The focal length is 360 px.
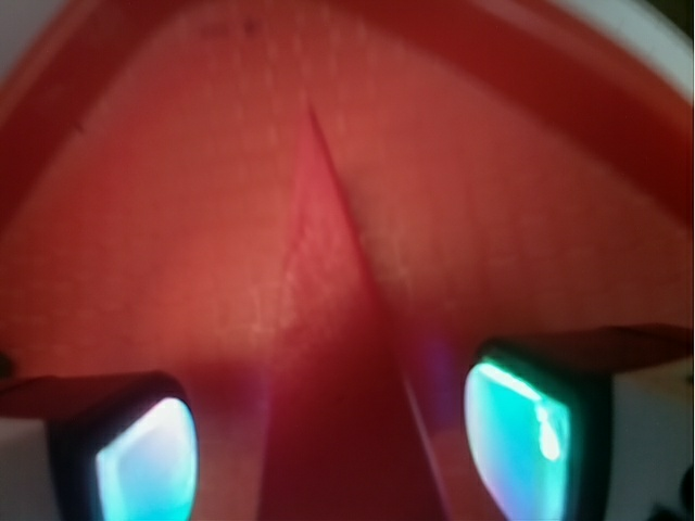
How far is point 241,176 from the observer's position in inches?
3.39

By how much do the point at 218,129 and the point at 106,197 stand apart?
1.33 inches

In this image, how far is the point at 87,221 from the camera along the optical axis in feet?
0.293

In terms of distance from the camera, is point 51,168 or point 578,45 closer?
point 578,45

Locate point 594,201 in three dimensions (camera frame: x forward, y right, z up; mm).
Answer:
(77, 59, 14)

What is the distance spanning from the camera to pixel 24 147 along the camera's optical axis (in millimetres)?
87

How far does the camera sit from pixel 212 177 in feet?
0.285

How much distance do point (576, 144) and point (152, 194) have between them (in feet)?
0.335

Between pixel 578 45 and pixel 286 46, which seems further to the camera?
pixel 286 46

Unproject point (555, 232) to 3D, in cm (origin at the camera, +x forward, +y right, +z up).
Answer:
(7.6, 4.9, 0.7)

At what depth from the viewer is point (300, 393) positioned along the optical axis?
0.077 m

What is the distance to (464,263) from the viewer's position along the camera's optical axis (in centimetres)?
7.7

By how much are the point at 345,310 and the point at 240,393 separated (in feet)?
0.099

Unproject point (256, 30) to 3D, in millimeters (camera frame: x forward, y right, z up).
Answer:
(92, -19, 62)

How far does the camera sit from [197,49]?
0.306 feet

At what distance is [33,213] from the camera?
0.092 metres

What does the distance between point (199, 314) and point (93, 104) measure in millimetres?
67

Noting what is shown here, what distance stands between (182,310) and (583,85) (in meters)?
0.101

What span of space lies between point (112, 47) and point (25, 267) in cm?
6.4

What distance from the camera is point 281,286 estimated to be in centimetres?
8.2
